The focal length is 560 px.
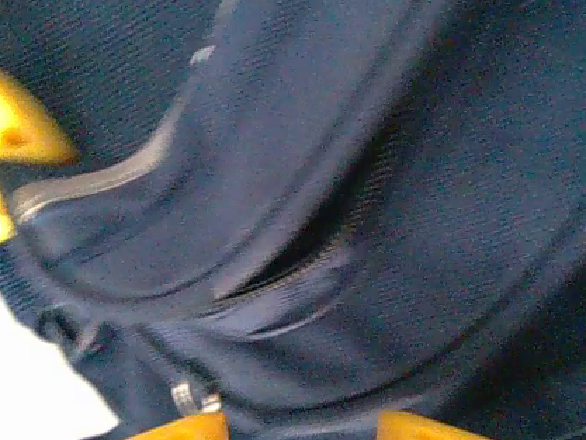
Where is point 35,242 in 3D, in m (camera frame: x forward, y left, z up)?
(0.125, 0.058, -0.005)

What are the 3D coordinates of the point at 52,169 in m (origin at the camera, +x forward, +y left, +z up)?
(0.143, 0.062, 0.013)

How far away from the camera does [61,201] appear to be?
12.8 centimetres

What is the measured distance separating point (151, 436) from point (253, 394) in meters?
0.05

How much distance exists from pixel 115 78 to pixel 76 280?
5.7 centimetres

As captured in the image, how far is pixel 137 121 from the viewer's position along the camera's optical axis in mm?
142

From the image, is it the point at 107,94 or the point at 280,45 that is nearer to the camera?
the point at 280,45

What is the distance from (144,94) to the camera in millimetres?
143

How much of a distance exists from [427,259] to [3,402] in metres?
0.29

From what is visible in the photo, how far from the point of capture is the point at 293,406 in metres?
0.12

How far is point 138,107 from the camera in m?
0.14

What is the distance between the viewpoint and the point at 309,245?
0.356 ft

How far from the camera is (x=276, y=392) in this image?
12.4 cm

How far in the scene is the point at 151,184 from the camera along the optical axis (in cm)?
12.2

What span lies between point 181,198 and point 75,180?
0.04 metres

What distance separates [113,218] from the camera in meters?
0.12

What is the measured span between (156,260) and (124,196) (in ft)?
0.06

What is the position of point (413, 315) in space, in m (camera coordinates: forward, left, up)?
(0.112, -0.025, -0.020)

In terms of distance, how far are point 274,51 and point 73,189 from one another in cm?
5.9
